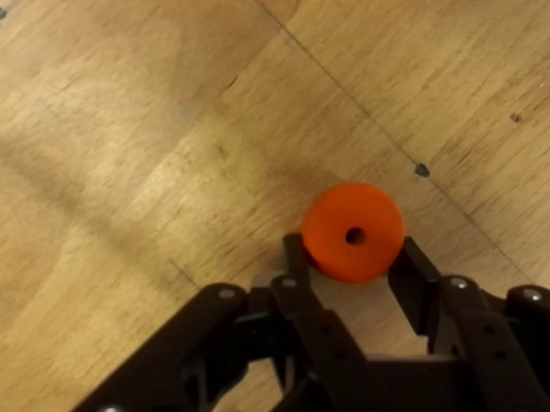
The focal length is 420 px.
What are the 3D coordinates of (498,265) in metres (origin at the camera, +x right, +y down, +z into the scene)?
(0.093, 0.025, 0.176)

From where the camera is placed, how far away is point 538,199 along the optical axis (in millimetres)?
172

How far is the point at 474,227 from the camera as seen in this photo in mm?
172

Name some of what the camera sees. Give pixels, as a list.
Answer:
- orange ring [352, 213]

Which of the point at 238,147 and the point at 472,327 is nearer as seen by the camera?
the point at 472,327

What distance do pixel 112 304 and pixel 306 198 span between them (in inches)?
3.49

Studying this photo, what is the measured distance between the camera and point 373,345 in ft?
0.587

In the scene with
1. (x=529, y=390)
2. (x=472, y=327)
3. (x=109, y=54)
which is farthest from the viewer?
(x=109, y=54)

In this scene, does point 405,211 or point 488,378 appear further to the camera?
point 405,211

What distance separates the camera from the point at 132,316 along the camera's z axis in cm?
17.0

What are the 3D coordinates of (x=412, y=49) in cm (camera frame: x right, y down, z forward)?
(5.1, -5.9, 15.8)

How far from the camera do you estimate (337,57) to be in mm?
157

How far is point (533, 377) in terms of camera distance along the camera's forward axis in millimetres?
81

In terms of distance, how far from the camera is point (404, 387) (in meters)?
0.087

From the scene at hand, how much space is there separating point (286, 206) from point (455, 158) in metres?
0.069

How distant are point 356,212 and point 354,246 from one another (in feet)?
0.042

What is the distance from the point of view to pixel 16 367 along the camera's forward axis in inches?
6.73
